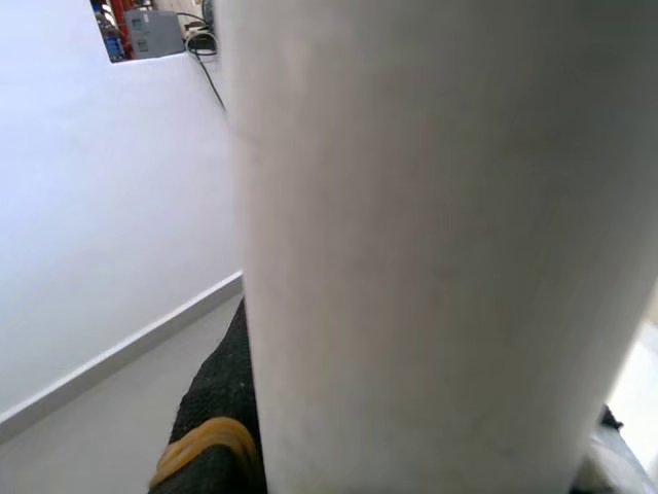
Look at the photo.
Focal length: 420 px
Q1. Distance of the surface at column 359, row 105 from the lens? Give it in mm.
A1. about 47 mm

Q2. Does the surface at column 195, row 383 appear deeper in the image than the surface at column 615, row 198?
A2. yes

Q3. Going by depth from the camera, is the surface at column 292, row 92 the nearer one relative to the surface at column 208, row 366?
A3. yes

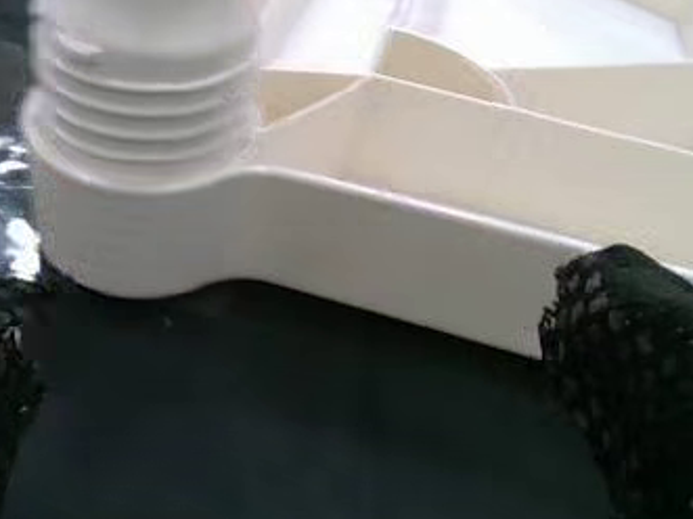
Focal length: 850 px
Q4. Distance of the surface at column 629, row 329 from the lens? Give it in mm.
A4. about 88 mm

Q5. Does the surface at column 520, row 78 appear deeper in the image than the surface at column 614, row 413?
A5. yes

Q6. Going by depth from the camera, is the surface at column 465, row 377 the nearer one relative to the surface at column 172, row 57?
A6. no

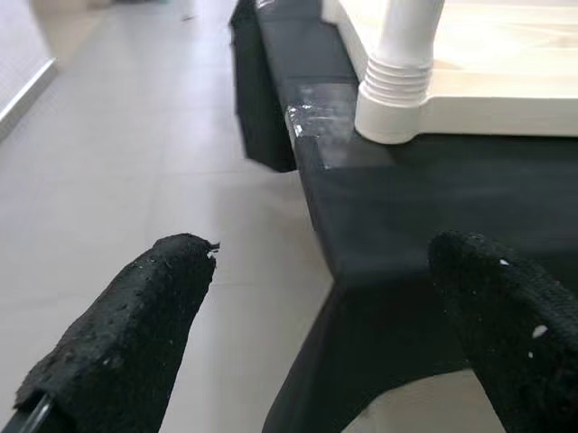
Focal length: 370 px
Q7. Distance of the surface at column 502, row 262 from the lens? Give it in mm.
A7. about 77 mm

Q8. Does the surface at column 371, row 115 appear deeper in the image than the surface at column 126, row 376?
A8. yes

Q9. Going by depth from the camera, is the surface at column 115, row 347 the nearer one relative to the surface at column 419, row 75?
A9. yes

